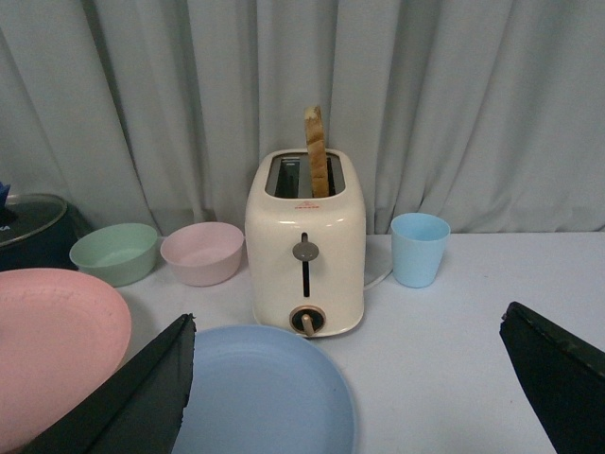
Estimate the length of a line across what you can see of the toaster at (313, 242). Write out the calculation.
Real span ≈ 12.1 cm
Edges: (246, 242), (364, 242)
Span in pixels = 364 - 246 = 118 px
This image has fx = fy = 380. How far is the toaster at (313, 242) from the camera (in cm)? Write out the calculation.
Depth = focal length * real span / span in pixels = 380 * 12.1 / 118 = 39.0 cm
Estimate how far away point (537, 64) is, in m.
0.473
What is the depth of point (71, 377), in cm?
38.7
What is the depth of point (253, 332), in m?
0.418
